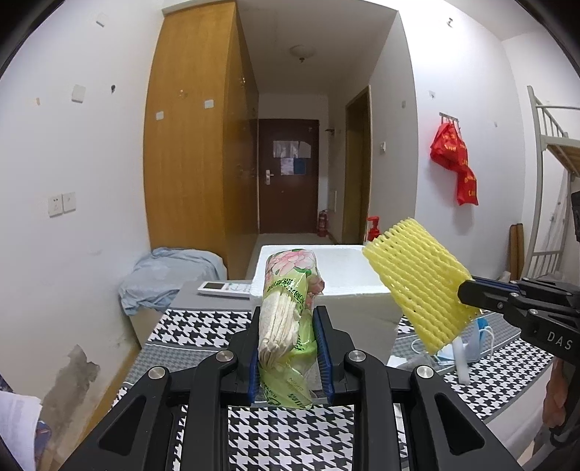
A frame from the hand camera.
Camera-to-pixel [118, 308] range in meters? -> 0.98m.
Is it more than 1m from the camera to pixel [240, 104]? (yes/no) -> Yes.
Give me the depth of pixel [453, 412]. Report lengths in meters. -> 0.04m.
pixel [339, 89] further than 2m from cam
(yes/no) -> Yes.
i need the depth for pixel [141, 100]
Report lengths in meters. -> 1.11m.
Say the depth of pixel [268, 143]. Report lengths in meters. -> 3.69m.
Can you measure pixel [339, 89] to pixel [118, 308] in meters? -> 3.65m.
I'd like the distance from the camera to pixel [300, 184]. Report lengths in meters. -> 3.90m.
